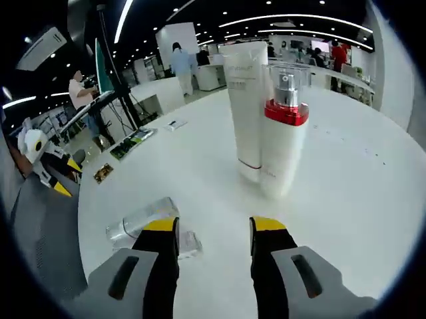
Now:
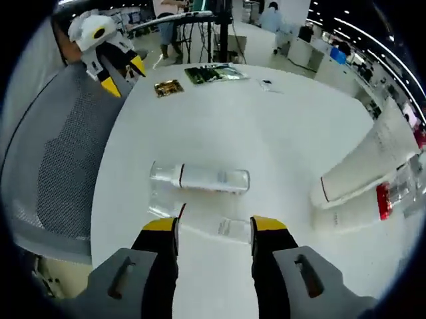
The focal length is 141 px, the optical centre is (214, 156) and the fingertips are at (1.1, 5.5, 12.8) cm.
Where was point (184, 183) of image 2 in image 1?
[131, 230]
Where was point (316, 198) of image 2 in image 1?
[249, 176]
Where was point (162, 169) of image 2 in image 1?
[111, 228]
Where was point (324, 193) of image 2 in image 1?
[249, 166]
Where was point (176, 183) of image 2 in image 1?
[125, 234]
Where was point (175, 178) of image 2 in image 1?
[122, 229]
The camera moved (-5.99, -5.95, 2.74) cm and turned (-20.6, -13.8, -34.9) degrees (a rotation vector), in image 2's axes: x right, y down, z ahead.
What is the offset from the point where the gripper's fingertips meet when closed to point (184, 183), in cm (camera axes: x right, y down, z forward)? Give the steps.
In image 1: (131, 230)
Lens distortion: large, but it has little effect on this depth
Without the rotation = (131, 230) rotated by (20.6, 13.8, 34.9) degrees = (165, 131)
Shift in y = 131 - 183 = -52 px
Pixels from centre = 131 - 156 = -25 px
Depth = (focal length · move down - pixels from centre · move ahead) / shift = (141 · (-5.95) - (-25) · 2.74) / (-52) = (-838.95 - (-68.5)) / (-52) = -770.45 / (-52) = 14.8 cm
Right of the camera = (x - centre x) · depth / focal length = (184 - 214) · 14.8 / 141 = -3.1 cm
Down from the camera = (y - centre y) · depth / focal length = (183 - 156) · 14.8 / 141 = 2.8 cm
From the fingertips = (right, down, depth) - fingertips = (-3.1, 2.8, 14.8) - (1.1, 5.5, 12.8) = (-4.2, -2.7, 2.0) cm
Between the fingers? no
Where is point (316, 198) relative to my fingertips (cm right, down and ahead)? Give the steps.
In image 1: (249, 176)
Lens distortion: too large to triangulate
Depth by eye ≈ 16.4 cm
Right of the camera ≈ 15.4 cm
Down from the camera ≈ 6.3 cm
From the fingertips = (right, down, depth) - fingertips = (15.4, 6.3, 16.4) - (1.1, 5.5, 12.8) = (14.3, 0.8, 3.6) cm
Between the fingers? no
